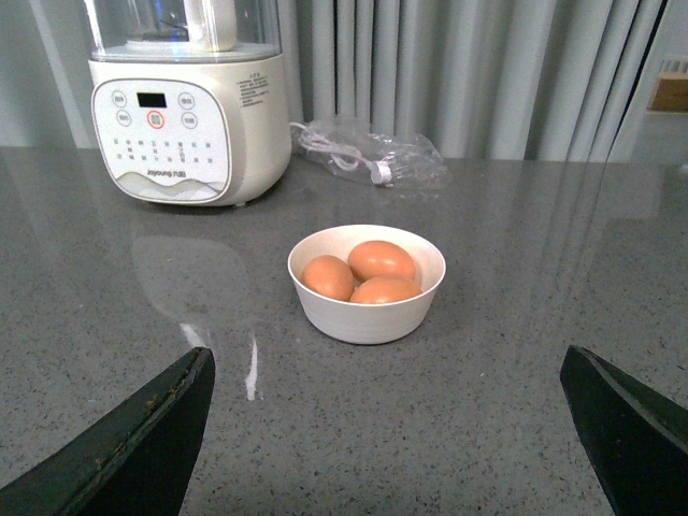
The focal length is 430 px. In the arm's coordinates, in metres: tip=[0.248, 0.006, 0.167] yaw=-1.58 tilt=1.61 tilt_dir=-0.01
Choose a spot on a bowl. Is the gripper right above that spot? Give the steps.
Bowl: at (366, 324)
Spot straight below the gripper: below the image
Offset right in the image: about 0.004 m
Offset up in the image: about 0.159 m
Image right, in the arm's axes = (cos(yaw), sin(yaw)) = (cos(-1.58), sin(-1.58)) = (-0.009, -1.000)
Image up, in the arm's axes = (-sin(yaw), cos(yaw)) = (1.000, -0.009)
Move = offset right * image right + offset up * image up = 0.004 * (-0.009, -1.000) + 0.159 * (1.000, -0.009) = (0.159, -0.005) m
New position = tip + move = (0.248, 0.006) + (0.159, -0.005) = (0.407, 0.001) m
Distance to move = sqrt(0.159^2 + (-0.005)^2) = 0.159 m
Lined up (within 0.02 m)? 0.159 >= 0.02, so no
